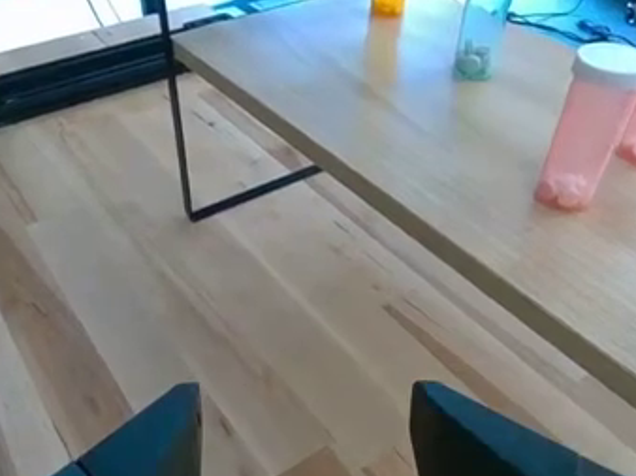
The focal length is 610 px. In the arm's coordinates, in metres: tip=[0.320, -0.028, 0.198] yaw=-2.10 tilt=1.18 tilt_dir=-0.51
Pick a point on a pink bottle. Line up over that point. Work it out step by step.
Pink bottle: pixel (612, 66)
Spot straight below the gripper: below the picture
Error right in the picture ~ 0.113 m
Error up in the picture ~ 0.146 m
Picture right, in the arm's axes = (cos(yaw), sin(yaw)) = (cos(-2.10), sin(-2.10)) = (-0.505, -0.863)
Picture up, in the arm's axes = (-sin(yaw), cos(yaw)) = (0.863, -0.505)
Move = error right * picture right + error up * picture up = 0.113 * (-0.505, -0.863) + 0.146 * (0.863, -0.505) = (0.069, -0.171) m
Goal = tip + move = (0.320, -0.028) + (0.069, -0.171) = (0.389, -0.199) m
Length of the move = sqrt(0.069**2 + (-0.171)**2) = 0.184 m
Already lined up (within 0.02 m)? 0.184 >= 0.02, so no
